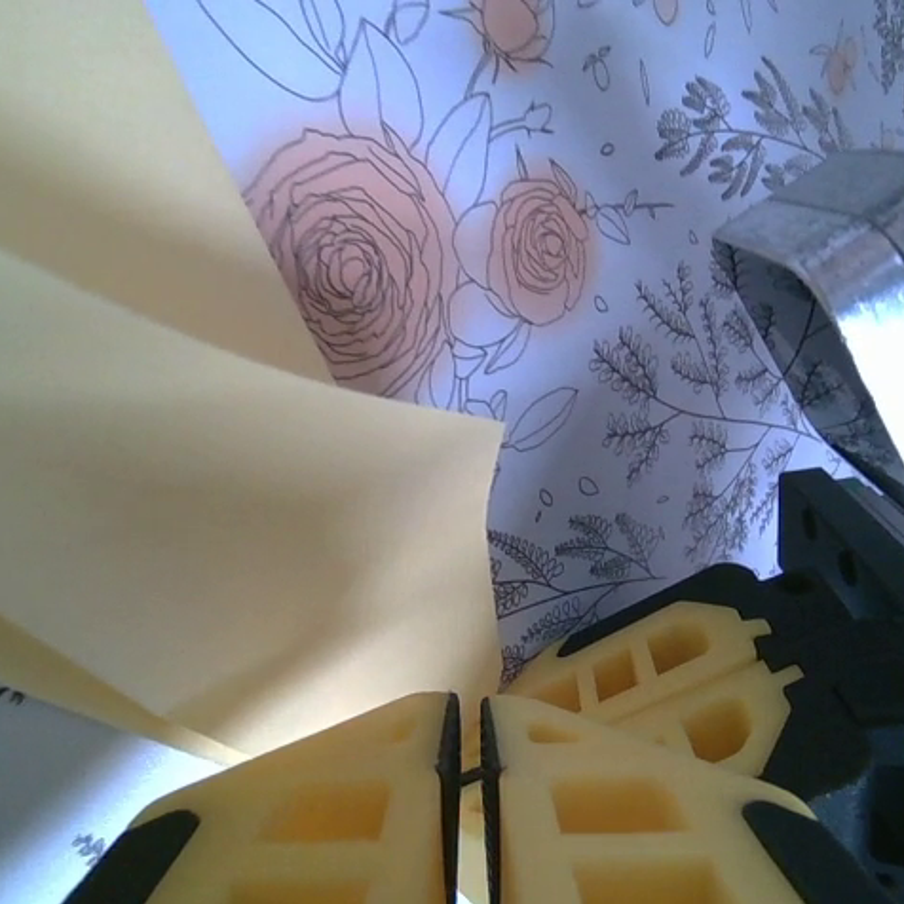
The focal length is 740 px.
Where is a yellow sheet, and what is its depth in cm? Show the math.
Pixel: (156, 523)
Endpoints: (170, 67), (170, 739)
Span in pixels = 739 - 67 = 672 px
Real span: about 8.4 cm
Distance = focal length * real span / span in pixels = 740 * 8.4 / 672 = 9.2 cm
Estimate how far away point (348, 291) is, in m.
0.108
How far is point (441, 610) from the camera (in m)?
0.125
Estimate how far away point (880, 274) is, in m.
0.081
